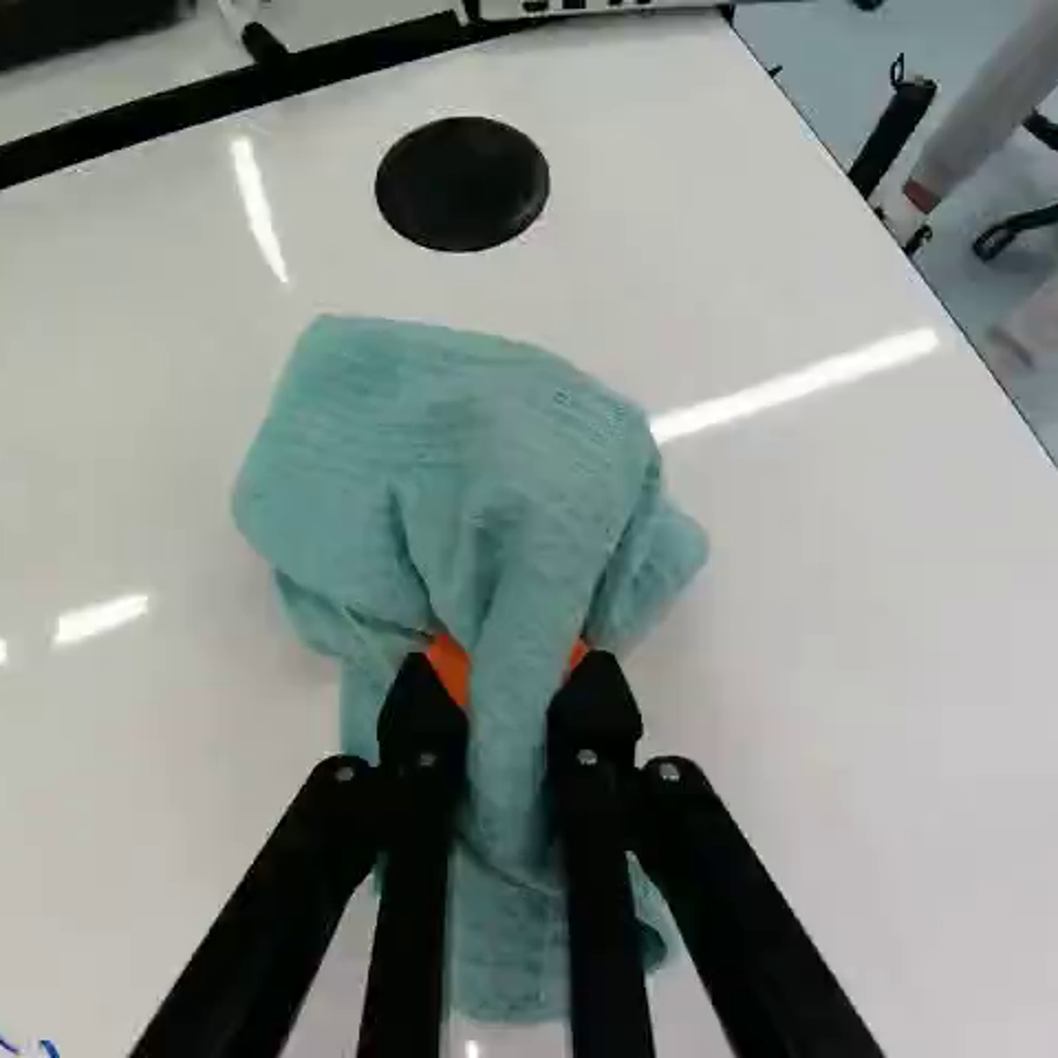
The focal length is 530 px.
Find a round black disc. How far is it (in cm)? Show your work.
Location: (463, 181)
Endpoints: (375, 185), (549, 185)
Size in pixels = 549 - 375 = 174 px
Real size ≈ 9.1 cm
Distance from the camera = focal length * real size / size in pixels = 530 * 9.1 / 174 = 27.7 cm
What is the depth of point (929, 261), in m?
1.197
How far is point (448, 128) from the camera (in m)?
0.282
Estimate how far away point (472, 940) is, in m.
0.136
